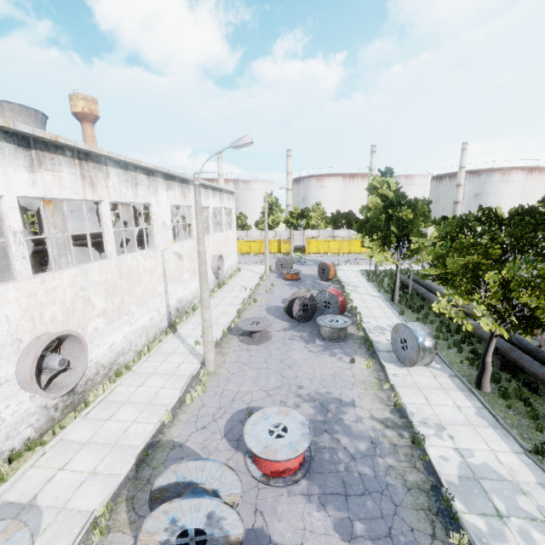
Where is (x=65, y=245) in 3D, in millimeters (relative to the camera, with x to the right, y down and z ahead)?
(-10242, -1330, 13516)

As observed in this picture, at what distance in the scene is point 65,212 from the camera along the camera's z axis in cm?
1034

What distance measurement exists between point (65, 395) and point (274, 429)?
26.4ft

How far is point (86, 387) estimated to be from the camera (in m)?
11.2

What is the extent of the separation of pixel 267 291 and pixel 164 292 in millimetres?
10681

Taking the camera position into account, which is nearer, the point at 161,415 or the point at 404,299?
the point at 161,415

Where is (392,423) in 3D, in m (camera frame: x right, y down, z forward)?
(4.24, 5.36, 9.66)

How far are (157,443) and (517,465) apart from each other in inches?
434

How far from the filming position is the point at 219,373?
1288 cm

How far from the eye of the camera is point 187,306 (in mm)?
20797

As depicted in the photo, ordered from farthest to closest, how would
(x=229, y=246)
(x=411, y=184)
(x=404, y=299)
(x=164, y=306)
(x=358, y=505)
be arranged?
(x=411, y=184) → (x=229, y=246) → (x=404, y=299) → (x=164, y=306) → (x=358, y=505)

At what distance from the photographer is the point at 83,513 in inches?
273

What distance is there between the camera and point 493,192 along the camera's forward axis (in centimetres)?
7612

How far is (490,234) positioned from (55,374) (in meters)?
17.5

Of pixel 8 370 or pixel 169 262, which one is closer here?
pixel 8 370

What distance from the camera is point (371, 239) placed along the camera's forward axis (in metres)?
19.5

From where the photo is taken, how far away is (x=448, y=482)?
297 inches

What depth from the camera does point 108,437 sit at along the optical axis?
9.28m

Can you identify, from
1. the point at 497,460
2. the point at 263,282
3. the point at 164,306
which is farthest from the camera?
the point at 263,282

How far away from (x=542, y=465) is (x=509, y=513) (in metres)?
2.26

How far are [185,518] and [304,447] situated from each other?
3.55 meters

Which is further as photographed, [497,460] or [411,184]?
[411,184]

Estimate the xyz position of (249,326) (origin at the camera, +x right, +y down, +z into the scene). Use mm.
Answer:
(-1371, 3166, 15953)
